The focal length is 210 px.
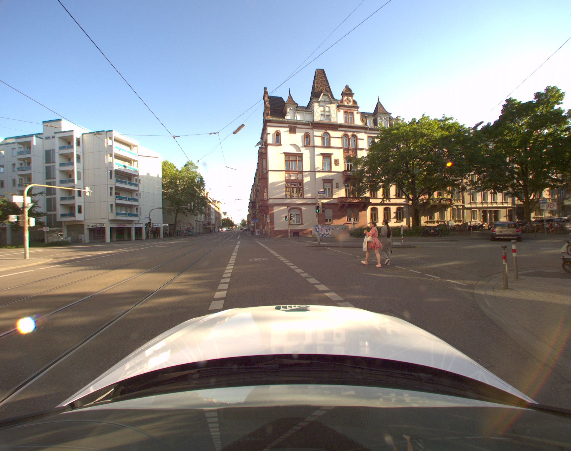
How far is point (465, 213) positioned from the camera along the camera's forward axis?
126 feet

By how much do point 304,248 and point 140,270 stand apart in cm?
904

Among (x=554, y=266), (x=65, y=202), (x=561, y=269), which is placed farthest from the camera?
(x=65, y=202)

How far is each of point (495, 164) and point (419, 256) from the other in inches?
812

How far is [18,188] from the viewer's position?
121 feet

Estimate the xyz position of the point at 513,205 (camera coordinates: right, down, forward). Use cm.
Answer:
(4282, -354, 4081)

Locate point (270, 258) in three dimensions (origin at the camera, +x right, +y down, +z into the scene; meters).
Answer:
(-0.92, 1.64, 10.30)

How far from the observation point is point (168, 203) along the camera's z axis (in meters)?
60.6

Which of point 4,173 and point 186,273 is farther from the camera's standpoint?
point 4,173

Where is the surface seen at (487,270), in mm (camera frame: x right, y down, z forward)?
(6405, 1495, 6923)

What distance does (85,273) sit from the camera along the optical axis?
8321mm

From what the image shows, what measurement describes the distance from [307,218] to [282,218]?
375 centimetres

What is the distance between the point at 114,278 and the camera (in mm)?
7024

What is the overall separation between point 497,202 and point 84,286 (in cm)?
5670

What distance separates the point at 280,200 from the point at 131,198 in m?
28.0

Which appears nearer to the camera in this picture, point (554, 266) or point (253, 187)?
point (554, 266)

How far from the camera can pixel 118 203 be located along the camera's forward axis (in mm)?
36587

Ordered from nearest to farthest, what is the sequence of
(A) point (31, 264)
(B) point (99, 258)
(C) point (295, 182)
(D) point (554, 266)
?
(D) point (554, 266), (A) point (31, 264), (B) point (99, 258), (C) point (295, 182)

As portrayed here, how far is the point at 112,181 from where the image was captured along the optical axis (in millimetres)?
35054

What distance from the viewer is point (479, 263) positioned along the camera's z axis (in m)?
8.19

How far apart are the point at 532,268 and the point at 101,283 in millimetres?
13745

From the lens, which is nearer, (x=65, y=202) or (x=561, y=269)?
(x=561, y=269)

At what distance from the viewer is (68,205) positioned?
3646 cm
